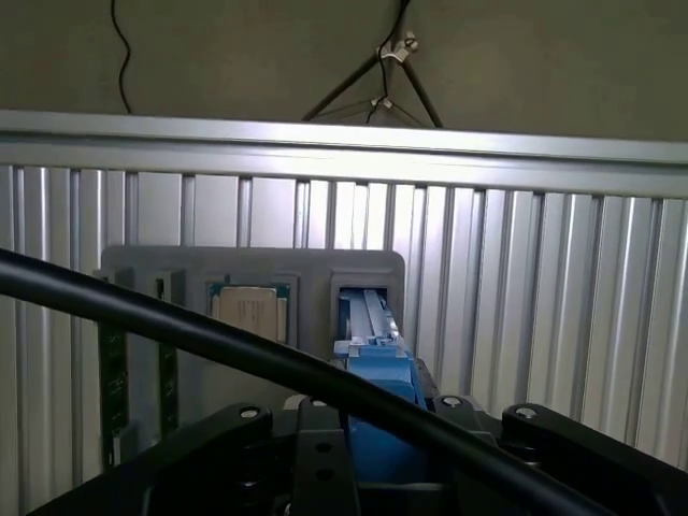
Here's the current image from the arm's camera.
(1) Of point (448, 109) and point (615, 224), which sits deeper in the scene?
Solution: Point (448, 109)
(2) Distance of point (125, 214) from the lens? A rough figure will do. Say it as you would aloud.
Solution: Twenty-nine centimetres
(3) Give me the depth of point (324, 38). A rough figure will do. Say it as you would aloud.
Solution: One hundred ten centimetres
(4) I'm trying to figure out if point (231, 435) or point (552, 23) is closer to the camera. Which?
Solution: Point (231, 435)
